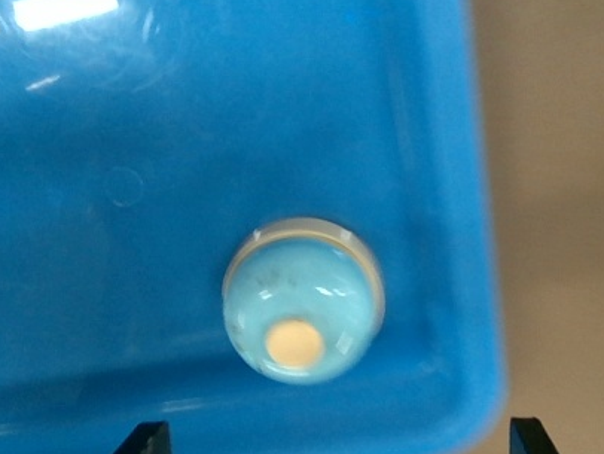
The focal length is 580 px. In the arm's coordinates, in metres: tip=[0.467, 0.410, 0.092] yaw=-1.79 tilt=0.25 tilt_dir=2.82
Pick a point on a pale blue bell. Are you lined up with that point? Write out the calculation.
Pale blue bell: at (302, 302)
Spot straight below the gripper: (351, 325)
Offset right in the image ≈ -0.017 m
Offset up in the image ≈ 0.012 m
Image right, in the arm's axes = (cos(yaw), sin(yaw)) = (cos(-1.79), sin(-1.79)) = (-0.217, -0.976)
Image up, in the arm's axes = (-sin(yaw), cos(yaw)) = (0.976, -0.217)
Move = offset right × image right + offset up × image up = -0.017 × (-0.217, -0.976) + 0.012 × (0.976, -0.217) = (0.015, 0.014) m
Goal = tip + move = (0.467, 0.410) + (0.015, 0.014) = (0.482, 0.424) m
Distance to move = √(0.015² + 0.014²) = 0.021 m
Lined up (within 0.02 m)? 0.021 ≥ 0.02, so no
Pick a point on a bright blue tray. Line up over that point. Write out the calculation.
Bright blue tray: at (79, 130)
Spot straight below the gripper: (351, 325)
Offset right in the image ≈ -0.107 m
Offset up in the image ≈ 0.069 m
Image right, in the arm's axes = (cos(yaw), sin(yaw)) = (cos(-1.79), sin(-1.79)) = (-0.217, -0.976)
Image up, in the arm's axes = (-sin(yaw), cos(yaw)) = (0.976, -0.217)
Move = offset right × image right + offset up × image up = -0.107 × (-0.217, -0.976) + 0.069 × (0.976, -0.217) = (0.091, 0.089) m
Goal = tip + move = (0.467, 0.410) + (0.091, 0.089) = (0.558, 0.499) m
Distance to move = √(0.091² + 0.089²) = 0.127 m
Lined up before moving (within 0.02 m)? 0.127 ≥ 0.02, so no
